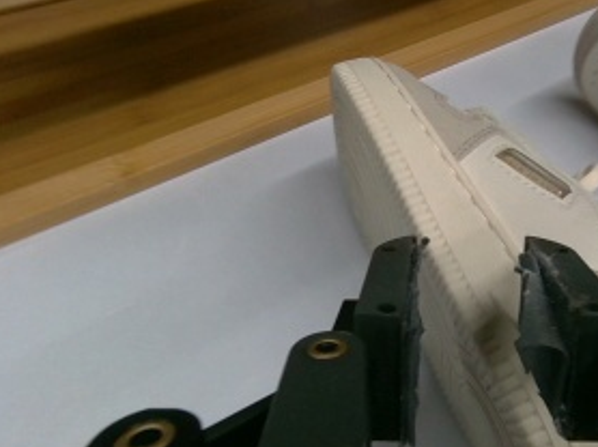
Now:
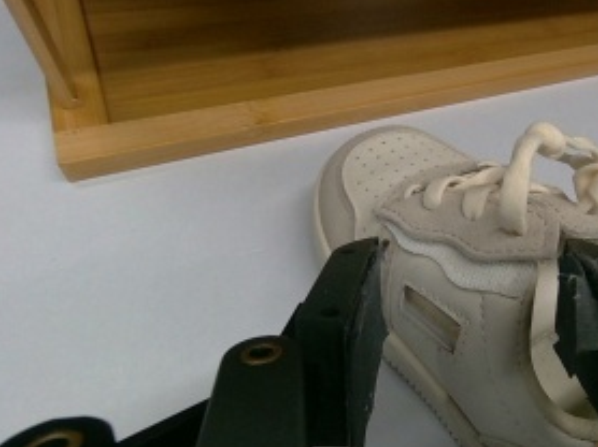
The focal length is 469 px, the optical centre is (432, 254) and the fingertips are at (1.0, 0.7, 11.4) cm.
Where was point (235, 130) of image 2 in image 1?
[99, 187]
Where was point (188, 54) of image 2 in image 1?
[56, 117]
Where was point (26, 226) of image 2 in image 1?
out of view
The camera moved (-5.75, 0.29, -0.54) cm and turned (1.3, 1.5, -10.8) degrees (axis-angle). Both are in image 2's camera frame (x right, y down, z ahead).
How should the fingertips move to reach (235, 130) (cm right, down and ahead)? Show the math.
Match in image 1: (99, 187)
Lens distortion: small
Without the rotation = (99, 187) rotated by (-1.3, -1.5, 10.8) degrees = (100, 133)
Shift in x = 100 − 235 = -135 px
Pixels from centre = 100 − 432 = -332 px
Depth = (focal length × move right − pixels from centre × move ahead) ÷ shift = (469 × (-5.75) − (-332) × (-0.54)) ÷ (-135) = (-2696.75 − 179.28) ÷ (-135) = -2876.03 ÷ (-135) = 21.3 cm
Right of the camera = (x − centre x) × depth ÷ focal length = (235 − 432) × 21.3 ÷ 469 = -8.9 cm
Down from the camera = (y − centre y) × depth ÷ focal length = (130 − 254) × 21.3 ÷ 469 = -5.6 cm
Offset = (right, down, depth) − fingertips = (-8.9, -5.6, 21.3) − (1.0, 0.7, 11.4) = (-9.9, -6.3, 9.9) cm
Between the fingers? no
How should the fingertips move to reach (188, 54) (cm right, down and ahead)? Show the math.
Match in image 1: (56, 117)
Lens distortion: small
Without the rotation = (56, 117) rotated by (-1.3, -1.5, 10.8) degrees = (71, 56)
Shift in x = 71 − 188 = -117 px
Pixels from centre = 71 − 432 = -361 px
Depth = (focal length × move right − pixels from centre × move ahead) ÷ shift = (469 × (-5.75) − (-361) × (-0.54)) ÷ (-117) = (-2696.75 − 194.94) ÷ (-117) = -2891.69 ÷ (-117) = 24.7 cm
Right of the camera ≈ -13.0 cm
Down from the camera ≈ -10.7 cm
Offset = (right, down, depth) − fingertips = (-13.0, -10.7, 24.7) − (1.0, 0.7, 11.4) = (-14.0, -11.4, 13.3) cm
Between the fingers? no
